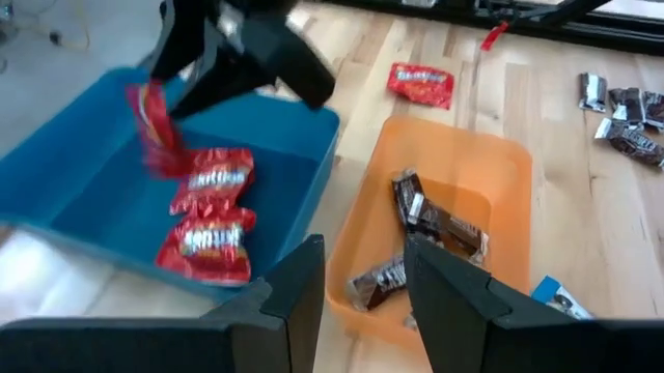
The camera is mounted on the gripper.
Is the closest approach of the TCP's axis to the dark brown candy @ [375, 285] within 0.05 m?
=> No
need to line up on the red candy @ [420, 82], how much each way
Answer in a sentence.
=> To point right at the red candy @ [420, 82], I need to shift 0.099 m right and 0.038 m up.
How far would the fingers have to move in a straight line to touch the blue bin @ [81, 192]? Answer in a sentence.
=> The Euclidean distance from the gripper fingertips to the blue bin is 0.346 m.
What advance is still needed to bring the fingertips level with the red candy @ [420, 82]? Answer in a sentence.
=> Depth-wise, along the approach, the red candy @ [420, 82] lies in front of the fingers by 0.357 m.
Given the gripper's current pointing direction, how far ahead of the fingertips is the dark brown candy @ [375, 285]? Answer in a sentence.
=> The axial distance from the jaws to the dark brown candy @ [375, 285] is 0.125 m.
